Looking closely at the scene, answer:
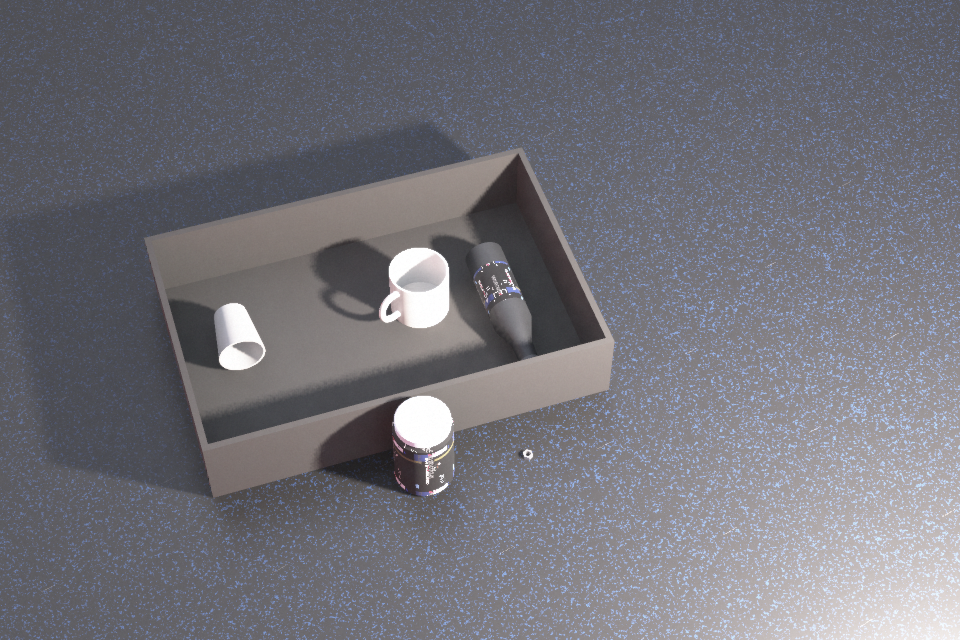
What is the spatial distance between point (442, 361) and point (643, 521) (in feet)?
1.300

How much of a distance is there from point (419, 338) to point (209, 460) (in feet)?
1.330

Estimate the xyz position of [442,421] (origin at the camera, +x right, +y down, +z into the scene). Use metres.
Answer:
(-0.051, 0.139, 2.244)

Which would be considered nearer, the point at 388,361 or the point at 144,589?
the point at 144,589

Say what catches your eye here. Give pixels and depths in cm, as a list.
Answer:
- jar (423, 445): 222.8 cm
- mug (417, 288): 255.2 cm

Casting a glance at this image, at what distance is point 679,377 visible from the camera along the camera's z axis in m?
2.461

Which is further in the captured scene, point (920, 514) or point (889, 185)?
point (889, 185)

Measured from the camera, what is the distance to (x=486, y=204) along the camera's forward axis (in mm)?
2646

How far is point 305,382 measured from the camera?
2.447 meters

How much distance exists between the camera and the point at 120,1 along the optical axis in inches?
116.44

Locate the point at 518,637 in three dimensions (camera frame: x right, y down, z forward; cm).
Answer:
(5.1, 42.5, 219.9)

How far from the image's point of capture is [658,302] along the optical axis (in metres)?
2.547

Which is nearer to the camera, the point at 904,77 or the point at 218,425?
the point at 218,425

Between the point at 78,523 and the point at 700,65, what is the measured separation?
52.07 inches

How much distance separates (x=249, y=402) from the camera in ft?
7.953

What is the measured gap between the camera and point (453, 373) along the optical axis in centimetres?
245.9

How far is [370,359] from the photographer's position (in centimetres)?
247.3

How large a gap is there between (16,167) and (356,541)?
918 millimetres
